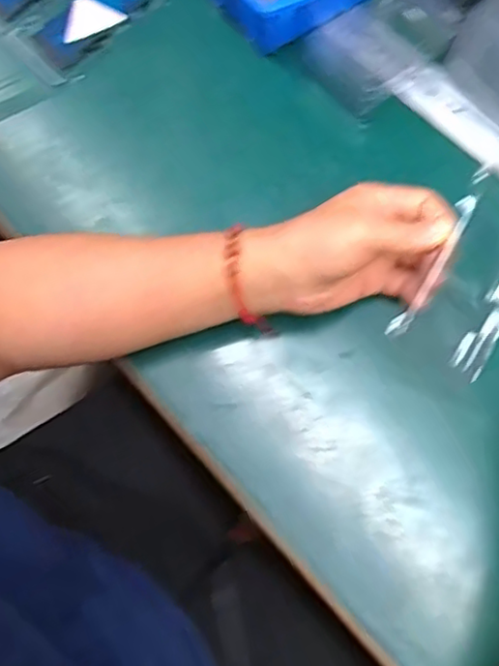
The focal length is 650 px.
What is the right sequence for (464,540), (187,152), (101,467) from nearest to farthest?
(464,540)
(187,152)
(101,467)

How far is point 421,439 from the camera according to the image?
446 millimetres

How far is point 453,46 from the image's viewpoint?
18.19 inches

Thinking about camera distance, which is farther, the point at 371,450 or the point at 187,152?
the point at 187,152

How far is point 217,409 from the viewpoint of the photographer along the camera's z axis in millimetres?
448

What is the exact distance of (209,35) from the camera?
50.9 centimetres

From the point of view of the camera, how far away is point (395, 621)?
16.47 inches

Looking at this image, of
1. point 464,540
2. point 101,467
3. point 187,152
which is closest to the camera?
point 464,540

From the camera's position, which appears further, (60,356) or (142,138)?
(142,138)

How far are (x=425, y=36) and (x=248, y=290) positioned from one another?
0.271 m

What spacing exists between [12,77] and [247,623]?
0.467 m

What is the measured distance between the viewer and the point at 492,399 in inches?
17.44

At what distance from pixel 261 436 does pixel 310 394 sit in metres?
0.042

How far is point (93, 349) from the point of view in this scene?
0.427 m

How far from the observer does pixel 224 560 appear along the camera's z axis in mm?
609

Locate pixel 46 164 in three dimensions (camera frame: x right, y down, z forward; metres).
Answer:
(-0.158, -0.132, 0.496)

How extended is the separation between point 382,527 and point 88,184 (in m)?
0.318

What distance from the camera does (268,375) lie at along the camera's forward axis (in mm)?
450

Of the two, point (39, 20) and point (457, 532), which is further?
point (39, 20)

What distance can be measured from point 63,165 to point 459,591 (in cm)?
39.8

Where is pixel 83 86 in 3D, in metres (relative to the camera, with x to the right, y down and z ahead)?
(-0.137, -0.202, 0.511)

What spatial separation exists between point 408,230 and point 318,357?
114mm

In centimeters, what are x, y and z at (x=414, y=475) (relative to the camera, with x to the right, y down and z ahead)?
(10.7, 8.9, 44.0)
